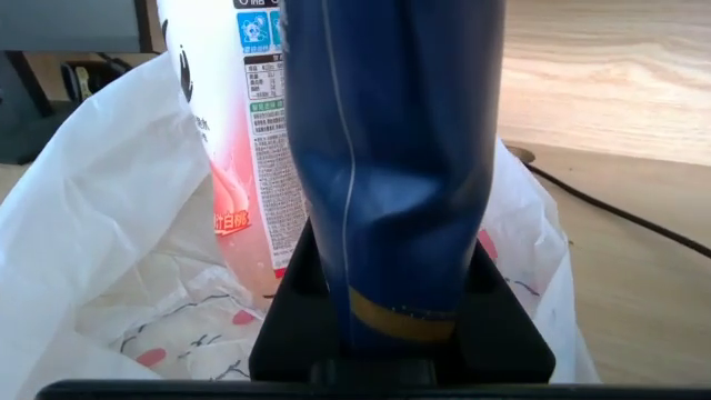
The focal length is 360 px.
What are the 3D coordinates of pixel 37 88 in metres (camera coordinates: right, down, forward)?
(-0.402, -0.143, 0.455)

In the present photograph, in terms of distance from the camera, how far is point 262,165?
0.519ft

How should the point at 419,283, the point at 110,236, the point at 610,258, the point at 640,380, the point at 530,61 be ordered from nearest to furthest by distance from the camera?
1. the point at 419,283
2. the point at 640,380
3. the point at 110,236
4. the point at 610,258
5. the point at 530,61

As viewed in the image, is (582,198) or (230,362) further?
(582,198)

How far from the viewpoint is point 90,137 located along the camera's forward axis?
0.181m

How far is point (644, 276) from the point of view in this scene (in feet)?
0.691

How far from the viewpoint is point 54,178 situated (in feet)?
0.541

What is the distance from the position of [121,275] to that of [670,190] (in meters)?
0.401

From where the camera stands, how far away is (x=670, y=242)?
23.8 cm

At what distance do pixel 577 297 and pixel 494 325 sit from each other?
0.164 metres

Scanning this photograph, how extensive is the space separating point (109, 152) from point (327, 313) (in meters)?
0.177

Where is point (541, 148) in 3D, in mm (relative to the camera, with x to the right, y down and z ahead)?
(193, -53, 367)

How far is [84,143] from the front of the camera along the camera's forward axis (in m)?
0.178

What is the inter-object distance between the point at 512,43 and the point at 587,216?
177mm

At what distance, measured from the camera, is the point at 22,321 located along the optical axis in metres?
0.141

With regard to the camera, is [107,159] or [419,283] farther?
[107,159]

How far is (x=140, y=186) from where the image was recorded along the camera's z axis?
0.210m

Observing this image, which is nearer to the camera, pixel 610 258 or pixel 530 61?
pixel 610 258

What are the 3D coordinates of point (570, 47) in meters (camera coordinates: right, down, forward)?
(0.197, -0.139, 0.322)

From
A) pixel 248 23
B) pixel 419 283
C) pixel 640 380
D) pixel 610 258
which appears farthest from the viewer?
pixel 610 258

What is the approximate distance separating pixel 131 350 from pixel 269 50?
0.503 feet

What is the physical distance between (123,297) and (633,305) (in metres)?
0.275

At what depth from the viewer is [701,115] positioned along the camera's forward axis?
30.8 centimetres
